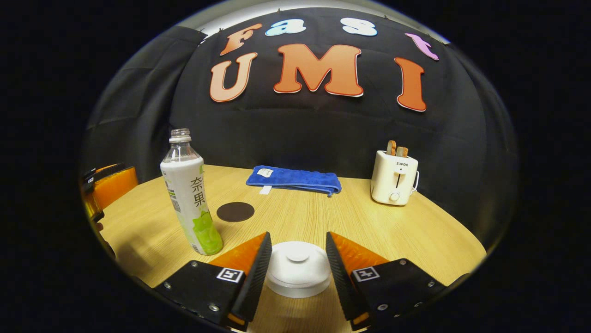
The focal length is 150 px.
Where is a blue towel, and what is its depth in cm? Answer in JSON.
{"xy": [294, 179], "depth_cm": 53.0}
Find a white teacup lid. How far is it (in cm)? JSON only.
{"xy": [298, 272], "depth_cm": 10.3}
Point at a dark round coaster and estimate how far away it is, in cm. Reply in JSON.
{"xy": [234, 212], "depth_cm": 31.8}
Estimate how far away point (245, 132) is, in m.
0.671
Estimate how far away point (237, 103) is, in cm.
62.3
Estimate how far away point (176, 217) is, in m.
0.248
